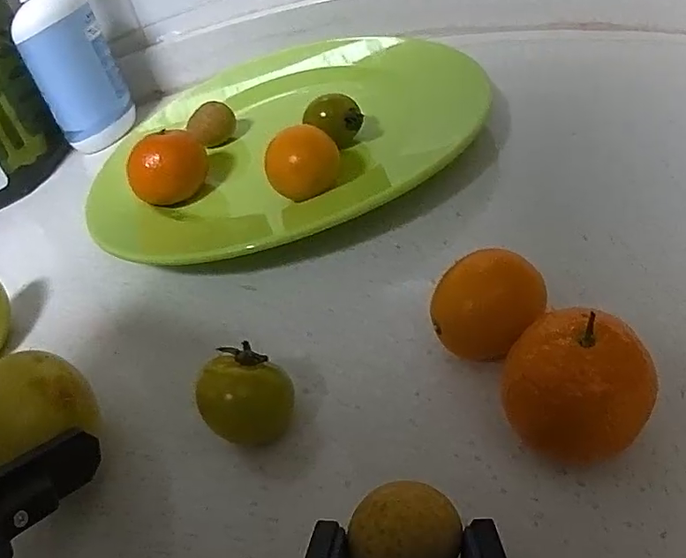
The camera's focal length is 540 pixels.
Compare the depth of the point at (529,412) and the point at (361,385); which is closer to the camera?

the point at (529,412)

I'm wondering how far the point at (337,496) is from the point at (434,485). Measure in centimetres.

approx. 2.8 cm

What's the distance between the point at (33,494) and the point at (646,308) (centimetres)?

approx. 19.9 cm

Does the camera see the point at (33,494) from a shorter distance than the point at (316,251)? Return a boolean.

true

depth from camera for the point at (434,485)
Measure in centimetres.

approx. 13.9 cm

